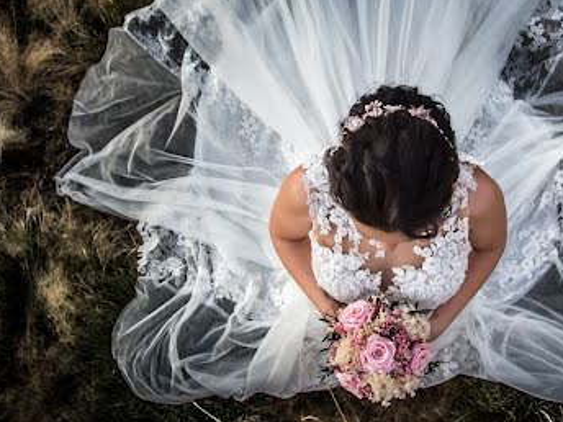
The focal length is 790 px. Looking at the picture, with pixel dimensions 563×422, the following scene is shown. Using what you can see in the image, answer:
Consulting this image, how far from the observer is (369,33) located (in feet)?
10.8

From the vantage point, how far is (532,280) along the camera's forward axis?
3375 mm

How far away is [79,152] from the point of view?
415 cm

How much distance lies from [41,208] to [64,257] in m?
0.29

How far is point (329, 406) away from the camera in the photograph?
382 cm

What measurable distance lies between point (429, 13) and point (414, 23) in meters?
0.08

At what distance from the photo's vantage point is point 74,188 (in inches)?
148

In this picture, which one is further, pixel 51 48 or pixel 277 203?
pixel 51 48

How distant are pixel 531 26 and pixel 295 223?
57.9 inches

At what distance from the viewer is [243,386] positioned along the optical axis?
357cm

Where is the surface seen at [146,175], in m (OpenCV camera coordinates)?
(-0.61, -0.17, 3.69)

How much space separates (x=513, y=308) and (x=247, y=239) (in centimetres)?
120

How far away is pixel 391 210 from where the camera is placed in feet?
8.05

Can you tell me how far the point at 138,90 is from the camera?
3.73 meters

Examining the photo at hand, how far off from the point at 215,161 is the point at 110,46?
778mm

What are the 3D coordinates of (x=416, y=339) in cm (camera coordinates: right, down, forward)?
(47, 45, 276)

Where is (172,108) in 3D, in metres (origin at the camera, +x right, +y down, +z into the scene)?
(-0.50, -0.48, 3.68)

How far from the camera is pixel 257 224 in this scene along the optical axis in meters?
3.53

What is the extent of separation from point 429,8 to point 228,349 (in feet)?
5.69
